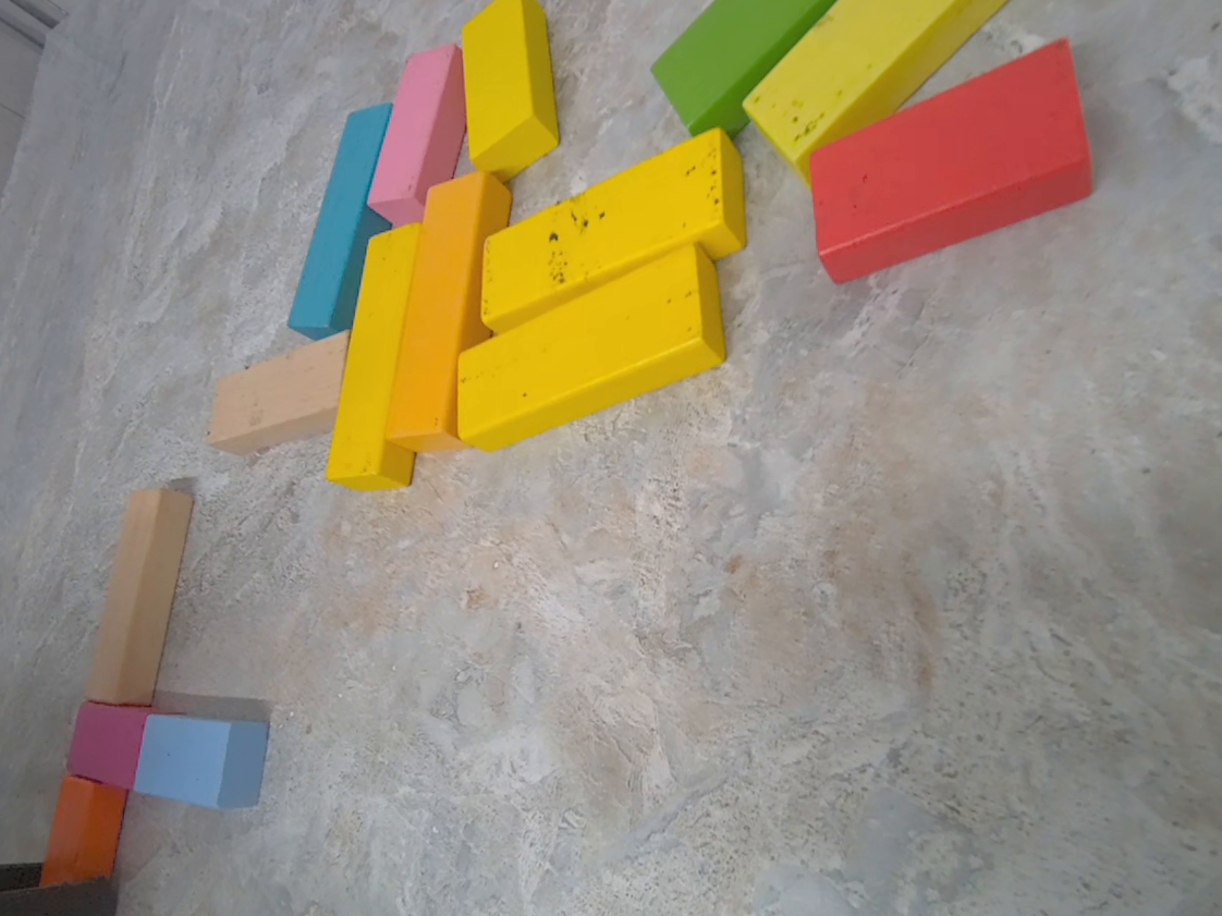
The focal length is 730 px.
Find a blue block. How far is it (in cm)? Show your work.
Position in the image: (325, 305)
Edge pixels: (320, 337), (388, 104)
Size in the image = sqrt((388 - 320)^2 + (337 - 104)^2) = 243 px
True size ≈ 9.4 cm
Distance = focal length * true size / size in the image = 730 * 9.4 / 243 = 28.2 cm
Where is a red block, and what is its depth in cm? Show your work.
Position in the image: (970, 160)
Edge pixels: (926, 100), (974, 236)
Size in the image = sqrt((974 - 926)^2 + (236 - 100)^2) = 144 px
True size ≈ 3.3 cm
Distance = focal length * true size / size in the image = 730 * 3.3 / 144 = 16.7 cm
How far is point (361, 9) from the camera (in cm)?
35.9
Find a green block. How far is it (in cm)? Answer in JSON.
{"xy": [774, 1], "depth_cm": 20.8}
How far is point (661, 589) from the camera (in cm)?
20.4
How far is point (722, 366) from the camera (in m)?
0.208
